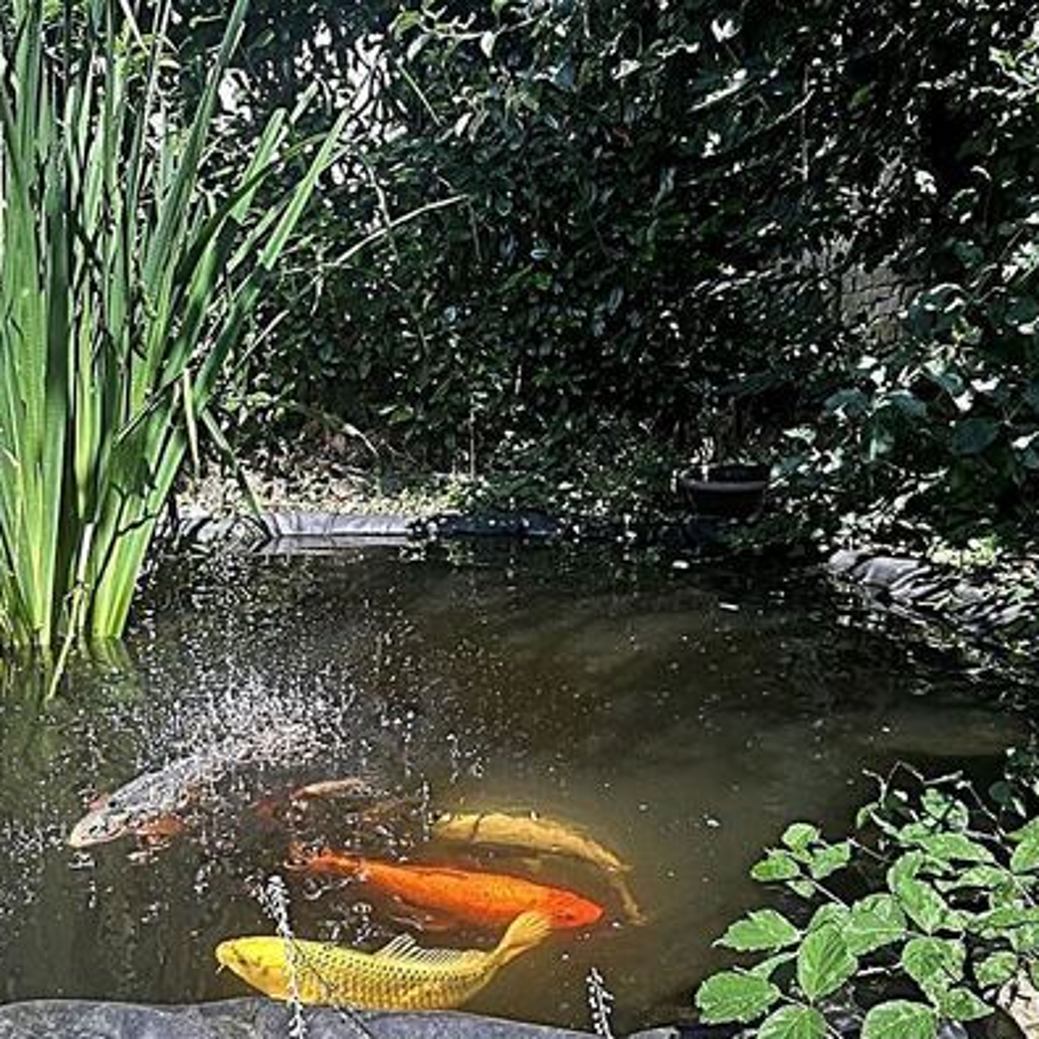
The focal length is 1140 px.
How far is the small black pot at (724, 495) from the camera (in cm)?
381.0
